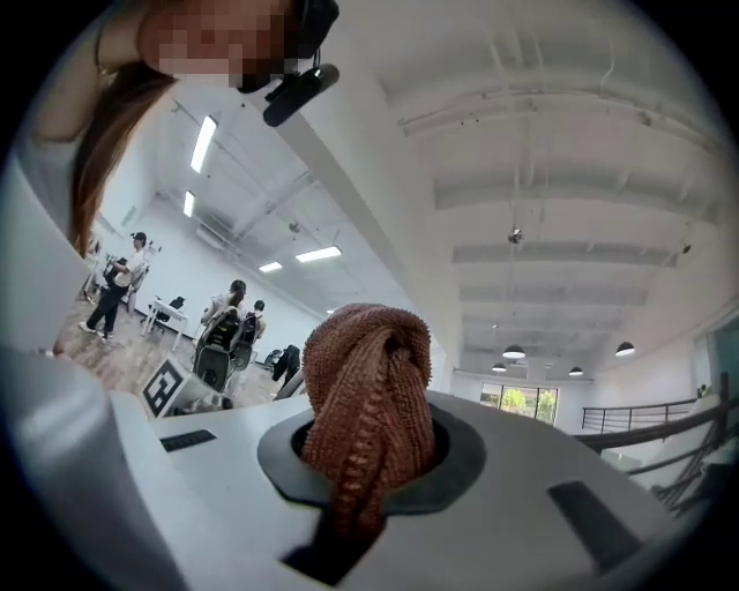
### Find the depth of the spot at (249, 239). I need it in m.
5.056 meters

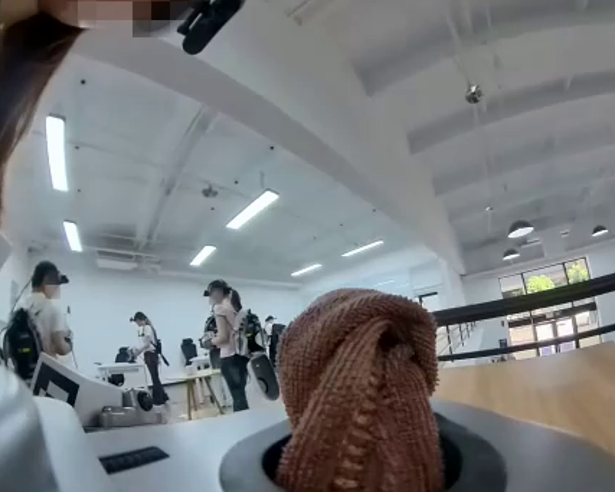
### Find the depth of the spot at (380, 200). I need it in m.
2.173 meters

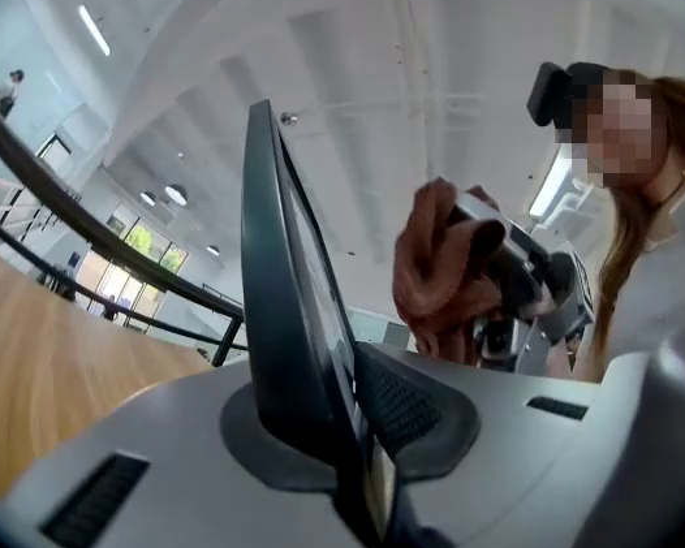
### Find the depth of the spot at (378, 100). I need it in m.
1.931 meters

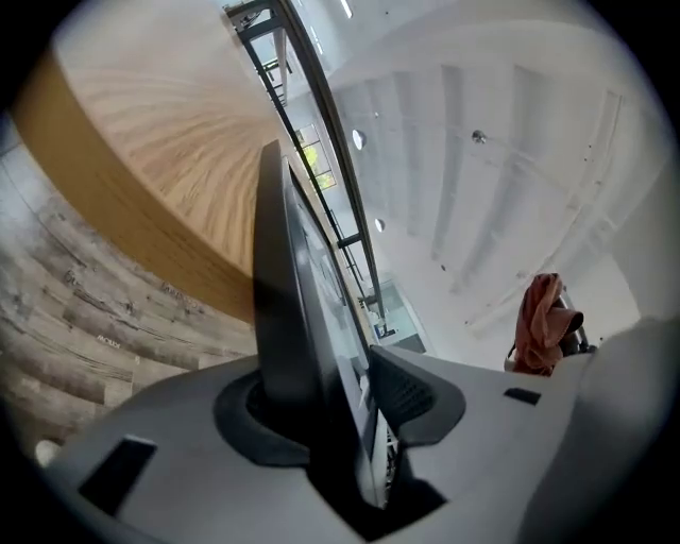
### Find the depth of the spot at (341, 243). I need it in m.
1.334 meters

